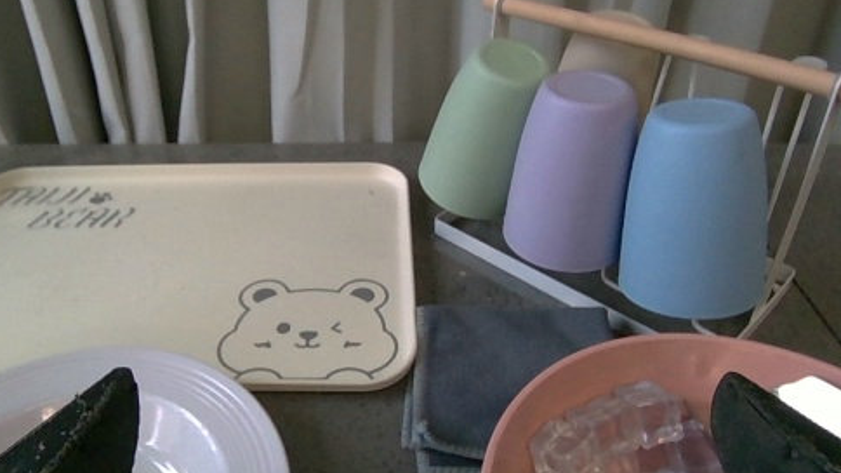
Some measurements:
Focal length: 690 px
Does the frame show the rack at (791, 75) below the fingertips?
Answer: no
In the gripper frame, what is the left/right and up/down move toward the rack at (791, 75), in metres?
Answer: right by 0.219 and down by 0.041
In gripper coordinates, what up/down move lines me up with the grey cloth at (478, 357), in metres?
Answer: down by 0.203
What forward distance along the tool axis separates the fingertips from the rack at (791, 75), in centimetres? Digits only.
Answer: 29.0
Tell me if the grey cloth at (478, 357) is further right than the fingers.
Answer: yes
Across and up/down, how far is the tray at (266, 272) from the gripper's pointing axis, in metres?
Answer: left by 0.085 and down by 0.212
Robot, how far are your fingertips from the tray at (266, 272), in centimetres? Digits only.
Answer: 42.4
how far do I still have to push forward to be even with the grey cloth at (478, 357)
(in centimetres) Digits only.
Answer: 25.0
